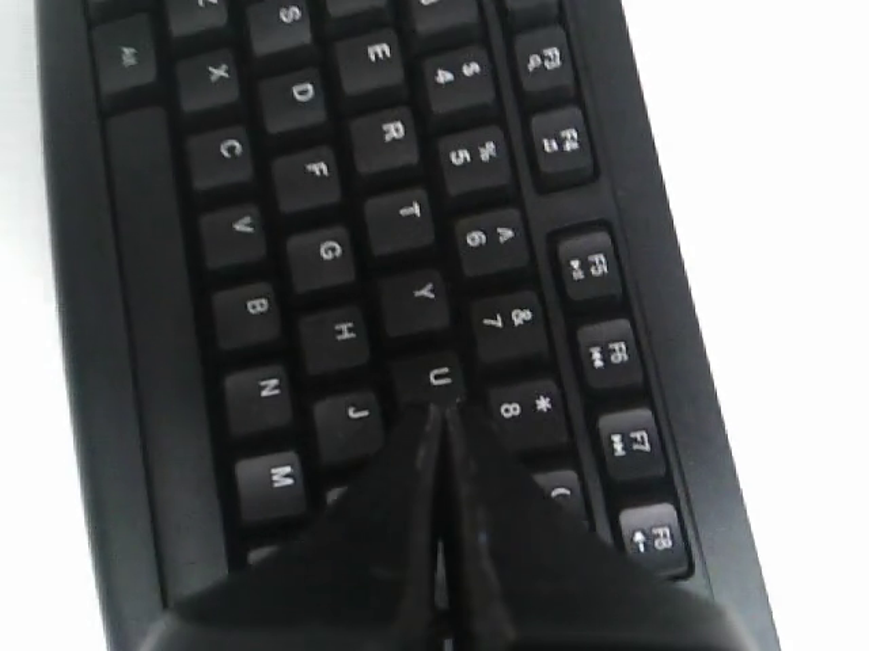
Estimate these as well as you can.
The key at (258, 392) — how wide is it in reality?
Answer:
About 15 mm, judging by the image.
